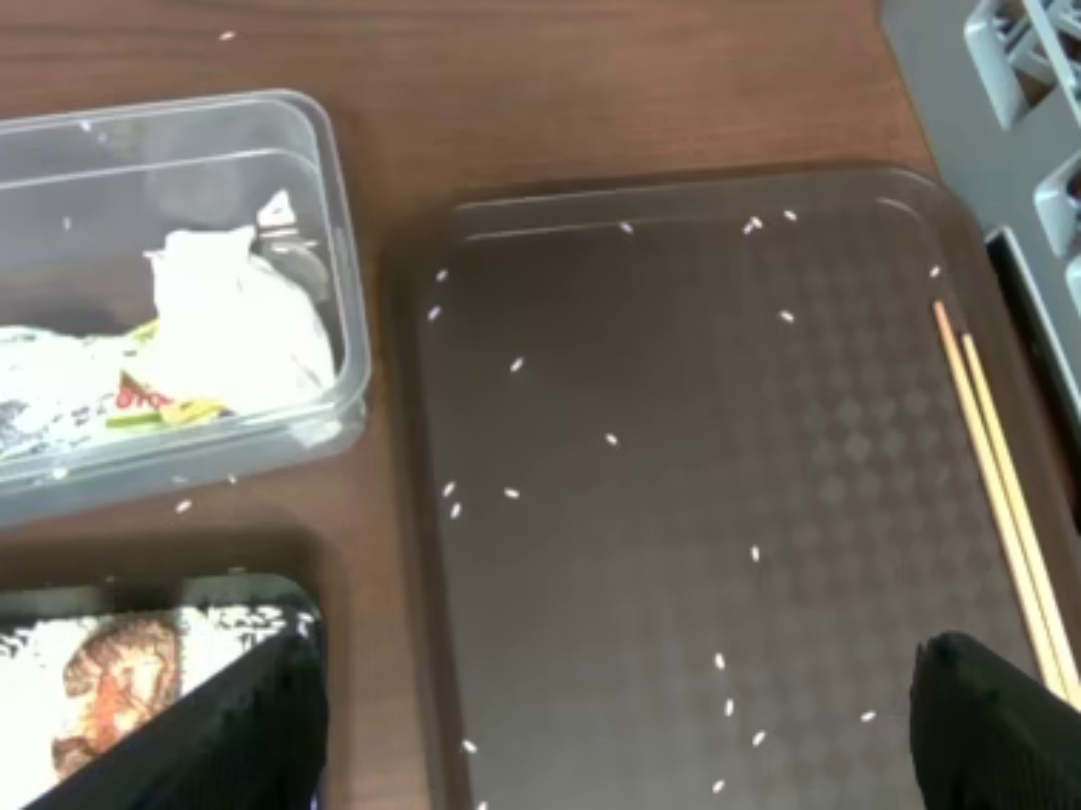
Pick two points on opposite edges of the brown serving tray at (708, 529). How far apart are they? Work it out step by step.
Actual span ≈ 30.1 cm
Edge pixels: (421, 557), (1065, 496)
Span in the image = √((1065 - 421)² + (557 - 496)²) = 647 px
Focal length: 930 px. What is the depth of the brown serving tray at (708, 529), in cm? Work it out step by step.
Distance = focal length × actual span / span in the image = 930 × 30.1 / 647 = 43.3 cm
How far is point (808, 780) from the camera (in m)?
0.39
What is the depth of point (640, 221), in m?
0.46
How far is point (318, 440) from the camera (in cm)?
37.9
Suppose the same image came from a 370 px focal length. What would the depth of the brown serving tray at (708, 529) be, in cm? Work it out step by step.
Distance = focal length × actual span / span in the image = 370 × 30.1 / 647 = 17.2 cm
